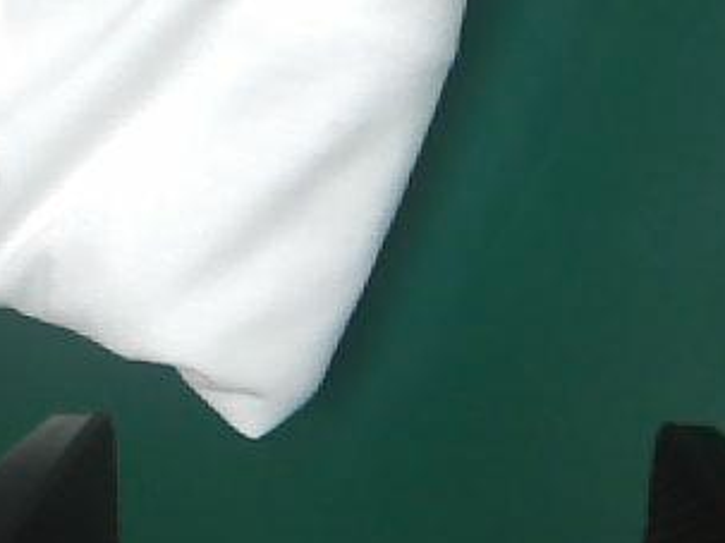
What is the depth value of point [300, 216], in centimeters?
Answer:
24.4
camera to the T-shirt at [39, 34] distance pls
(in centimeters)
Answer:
27.0
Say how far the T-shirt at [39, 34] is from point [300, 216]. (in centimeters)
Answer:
7.9
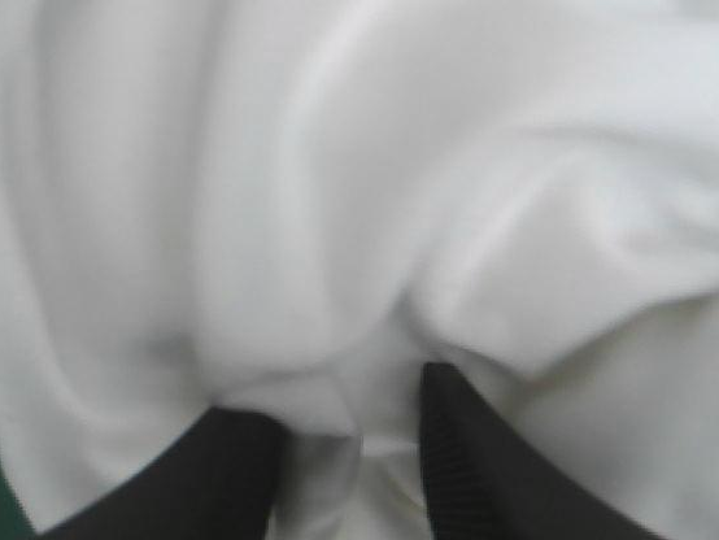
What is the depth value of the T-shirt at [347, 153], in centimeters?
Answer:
10.9
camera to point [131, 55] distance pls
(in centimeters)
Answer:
10.9
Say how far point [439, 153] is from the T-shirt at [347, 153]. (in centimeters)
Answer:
1.6
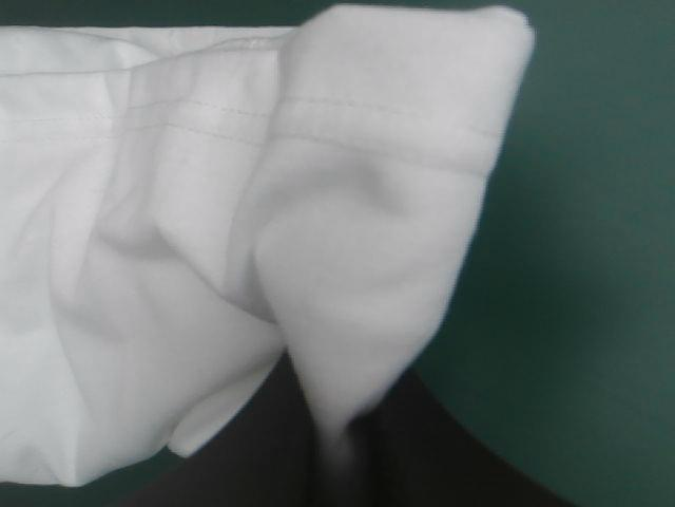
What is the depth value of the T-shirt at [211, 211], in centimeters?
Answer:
12.4
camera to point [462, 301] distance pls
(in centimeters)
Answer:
18.3
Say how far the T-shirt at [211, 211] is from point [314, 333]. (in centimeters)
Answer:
4.9
